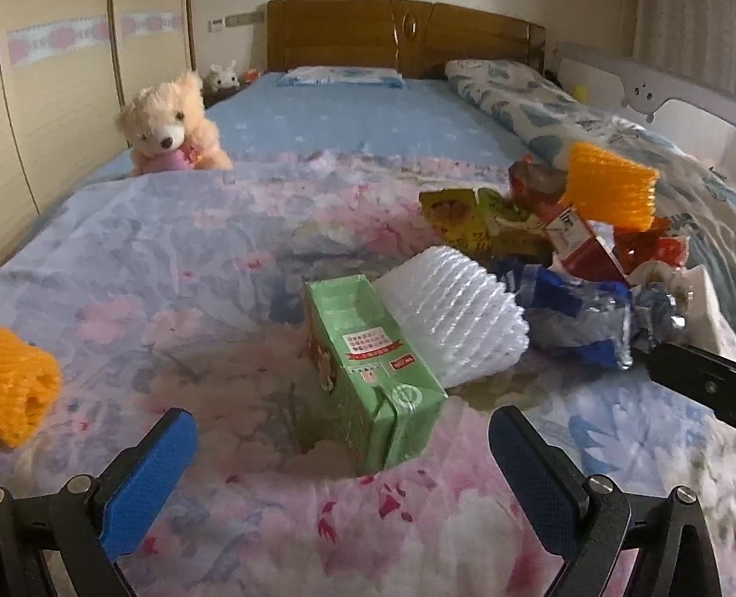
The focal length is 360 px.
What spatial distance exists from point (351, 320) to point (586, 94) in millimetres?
2071

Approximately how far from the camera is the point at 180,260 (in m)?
0.265

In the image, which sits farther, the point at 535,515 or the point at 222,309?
the point at 222,309

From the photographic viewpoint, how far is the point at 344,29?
1743 mm

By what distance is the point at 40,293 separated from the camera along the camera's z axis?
0.733ft

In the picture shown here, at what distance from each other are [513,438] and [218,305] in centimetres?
20.1

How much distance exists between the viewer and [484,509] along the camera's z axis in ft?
0.431

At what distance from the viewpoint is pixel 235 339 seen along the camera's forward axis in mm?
204

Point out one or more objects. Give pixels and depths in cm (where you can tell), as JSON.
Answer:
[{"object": "orange foam net", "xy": [4, 385]}, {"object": "floral sheet", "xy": [218, 298], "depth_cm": 23.2}, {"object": "teddy bear", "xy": [166, 125], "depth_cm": 39.7}, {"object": "green carton", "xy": [374, 368], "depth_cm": 13.6}, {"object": "white foam net", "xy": [450, 316]}]

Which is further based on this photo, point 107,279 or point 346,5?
point 346,5

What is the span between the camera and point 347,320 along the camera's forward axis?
0.516 feet

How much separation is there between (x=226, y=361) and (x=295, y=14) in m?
2.364

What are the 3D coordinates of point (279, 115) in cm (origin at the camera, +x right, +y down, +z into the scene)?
(-27.5, -59.7, 102.7)

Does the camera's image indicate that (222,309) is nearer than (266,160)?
Yes

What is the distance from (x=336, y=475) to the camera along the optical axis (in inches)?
5.66

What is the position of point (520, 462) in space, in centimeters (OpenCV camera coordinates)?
(4.4, 4.6, 8.7)

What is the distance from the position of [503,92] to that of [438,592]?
1.594 metres

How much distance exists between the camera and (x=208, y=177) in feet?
1.308
